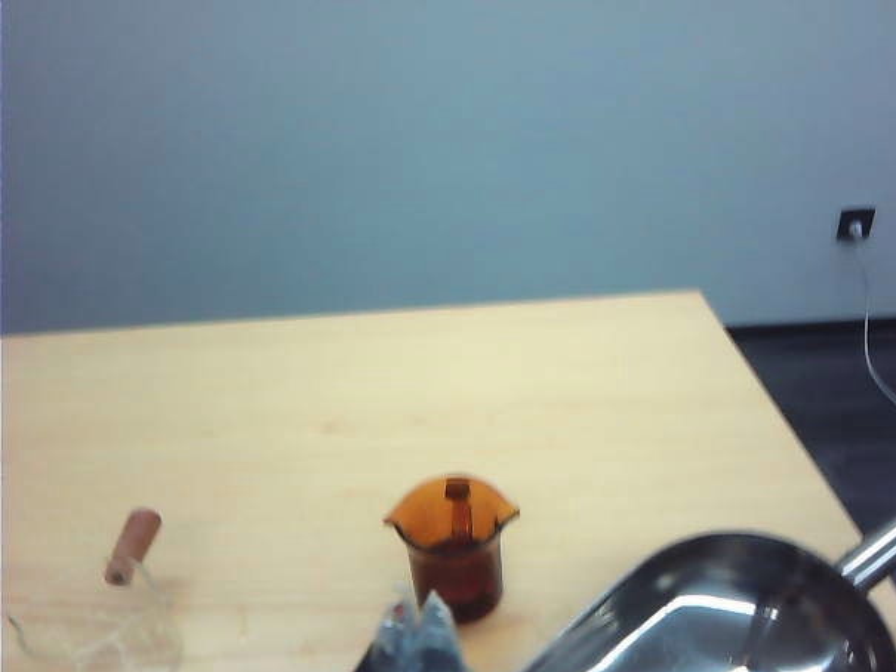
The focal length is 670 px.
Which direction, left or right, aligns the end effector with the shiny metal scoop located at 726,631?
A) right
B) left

A

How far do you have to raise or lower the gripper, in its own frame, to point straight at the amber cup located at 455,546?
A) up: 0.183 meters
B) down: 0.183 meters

B

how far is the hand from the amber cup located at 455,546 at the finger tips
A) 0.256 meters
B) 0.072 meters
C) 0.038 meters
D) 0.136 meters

A

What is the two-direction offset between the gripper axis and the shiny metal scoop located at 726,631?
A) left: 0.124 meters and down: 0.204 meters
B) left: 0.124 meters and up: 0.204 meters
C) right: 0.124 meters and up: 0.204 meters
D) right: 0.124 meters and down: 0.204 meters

D

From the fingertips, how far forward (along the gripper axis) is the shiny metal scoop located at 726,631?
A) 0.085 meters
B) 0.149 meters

B

